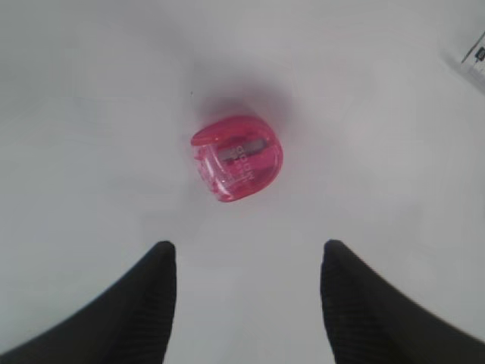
### In this camera frame, is the pink pencil sharpener above or below where the gripper is pointing, i.e. should it move up or down?
1. up
2. down
1

### Tell me the sideways offset of the pink pencil sharpener relative to the end effector.
left by 0.005 m

